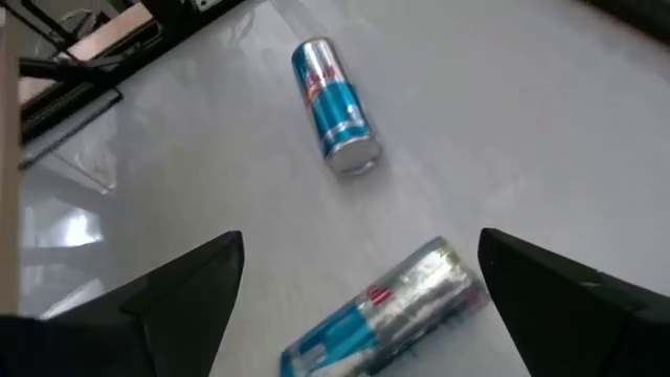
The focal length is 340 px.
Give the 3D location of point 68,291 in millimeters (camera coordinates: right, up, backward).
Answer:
(-286, -111, -359)

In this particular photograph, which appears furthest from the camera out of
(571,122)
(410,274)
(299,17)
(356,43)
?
(299,17)

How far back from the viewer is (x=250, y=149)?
14.20 inches

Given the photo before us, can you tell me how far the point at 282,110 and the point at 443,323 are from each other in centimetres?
26.6

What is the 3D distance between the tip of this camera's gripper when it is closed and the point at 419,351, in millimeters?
163

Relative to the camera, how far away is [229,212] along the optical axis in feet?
1.100

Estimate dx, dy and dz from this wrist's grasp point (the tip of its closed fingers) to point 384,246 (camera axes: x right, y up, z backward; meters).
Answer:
(0.029, -0.028, -0.163)

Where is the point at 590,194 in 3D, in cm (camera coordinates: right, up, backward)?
(18.3, -0.4, -23.9)

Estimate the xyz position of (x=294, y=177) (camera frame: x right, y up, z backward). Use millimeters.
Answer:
(-39, 10, -328)

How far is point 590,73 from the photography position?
0.906 ft

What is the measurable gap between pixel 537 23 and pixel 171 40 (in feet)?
1.527

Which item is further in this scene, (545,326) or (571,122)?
(571,122)

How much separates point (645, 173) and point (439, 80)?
173 mm

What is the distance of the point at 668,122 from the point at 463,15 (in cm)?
19.8

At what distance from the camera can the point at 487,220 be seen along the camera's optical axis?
25.5 cm

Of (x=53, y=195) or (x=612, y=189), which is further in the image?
(x=53, y=195)

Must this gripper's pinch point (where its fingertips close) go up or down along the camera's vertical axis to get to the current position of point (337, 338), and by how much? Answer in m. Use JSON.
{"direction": "down", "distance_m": 0.073}

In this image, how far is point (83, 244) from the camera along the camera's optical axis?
381 millimetres

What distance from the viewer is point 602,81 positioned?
0.270 metres

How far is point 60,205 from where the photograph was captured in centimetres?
42.3

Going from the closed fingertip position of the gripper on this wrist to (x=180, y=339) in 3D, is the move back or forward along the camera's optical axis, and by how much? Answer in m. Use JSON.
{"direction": "back", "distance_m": 0.042}

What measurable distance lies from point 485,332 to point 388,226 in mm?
101

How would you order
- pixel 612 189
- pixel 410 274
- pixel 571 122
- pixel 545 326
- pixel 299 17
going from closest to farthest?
pixel 545 326, pixel 410 274, pixel 612 189, pixel 571 122, pixel 299 17

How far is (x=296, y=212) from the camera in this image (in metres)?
0.311

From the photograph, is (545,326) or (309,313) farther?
(309,313)

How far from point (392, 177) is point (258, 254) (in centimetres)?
13.8

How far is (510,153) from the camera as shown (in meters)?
0.270
